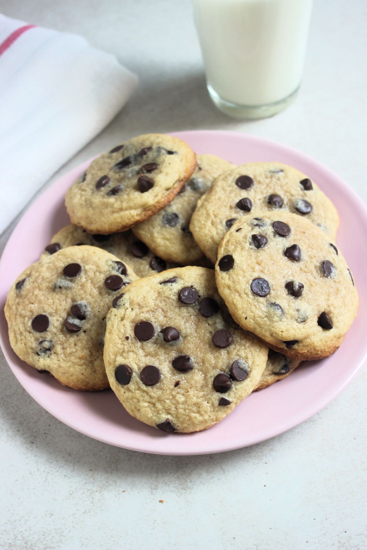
the chocolate chip cookie seen at [179, 352] observed depth:
338 millimetres
true width of the chocolate chip cookie seen at [179, 352]:
71 millimetres
the stack of cookies depth value:
348 millimetres
the stack of cookies real width:
158 millimetres
